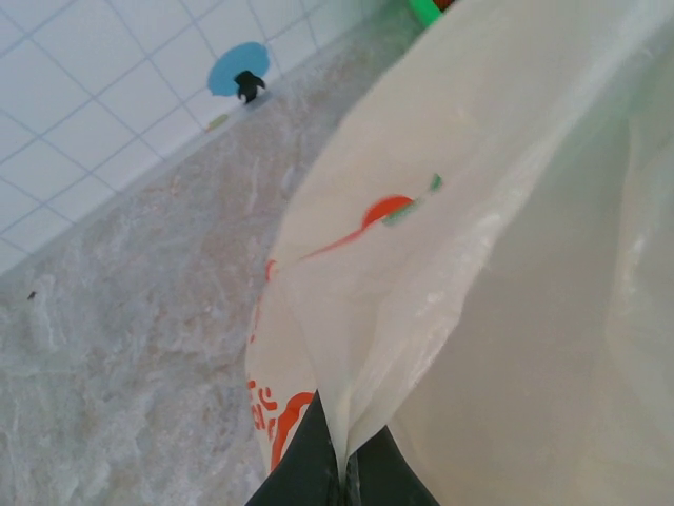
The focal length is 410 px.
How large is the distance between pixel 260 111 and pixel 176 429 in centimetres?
38.3

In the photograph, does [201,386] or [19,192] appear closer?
[201,386]

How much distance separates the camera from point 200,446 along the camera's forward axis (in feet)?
1.259

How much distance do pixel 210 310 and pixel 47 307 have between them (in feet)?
0.763

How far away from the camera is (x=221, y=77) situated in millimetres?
528

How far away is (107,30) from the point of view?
1.393 feet

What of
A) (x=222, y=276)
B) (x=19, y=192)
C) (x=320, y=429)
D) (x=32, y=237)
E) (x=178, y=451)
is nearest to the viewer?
(x=320, y=429)

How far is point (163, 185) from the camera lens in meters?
0.530

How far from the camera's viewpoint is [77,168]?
51.7 centimetres

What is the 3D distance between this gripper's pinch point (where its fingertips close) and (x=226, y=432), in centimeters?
33.1

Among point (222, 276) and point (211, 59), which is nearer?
point (222, 276)

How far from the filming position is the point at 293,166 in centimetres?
48.2

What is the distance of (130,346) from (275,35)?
1.361 ft

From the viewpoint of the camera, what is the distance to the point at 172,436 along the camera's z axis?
0.395 m

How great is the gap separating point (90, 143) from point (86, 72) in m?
0.092

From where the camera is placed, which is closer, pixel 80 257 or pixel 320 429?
pixel 320 429

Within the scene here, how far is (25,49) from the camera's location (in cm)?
40.1

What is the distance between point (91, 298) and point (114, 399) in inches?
5.16

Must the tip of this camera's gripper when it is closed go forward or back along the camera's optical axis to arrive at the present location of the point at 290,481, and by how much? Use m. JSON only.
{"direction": "back", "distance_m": 0.040}

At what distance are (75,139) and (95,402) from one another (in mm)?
304

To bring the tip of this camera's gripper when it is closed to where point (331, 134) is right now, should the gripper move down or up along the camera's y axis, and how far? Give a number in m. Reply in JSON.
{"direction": "up", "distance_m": 0.174}

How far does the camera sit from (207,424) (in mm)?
390

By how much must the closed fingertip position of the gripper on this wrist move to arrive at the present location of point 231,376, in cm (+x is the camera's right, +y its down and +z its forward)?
(-10.3, 8.6, 30.6)

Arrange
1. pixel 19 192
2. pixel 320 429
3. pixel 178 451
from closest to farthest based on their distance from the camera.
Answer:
pixel 320 429 < pixel 178 451 < pixel 19 192

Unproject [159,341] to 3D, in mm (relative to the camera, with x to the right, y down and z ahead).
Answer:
(-189, 92, 441)

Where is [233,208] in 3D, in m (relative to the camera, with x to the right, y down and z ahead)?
(-0.120, -0.055, 0.483)

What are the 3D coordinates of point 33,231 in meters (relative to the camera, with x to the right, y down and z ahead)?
(-0.406, -0.032, 0.548)
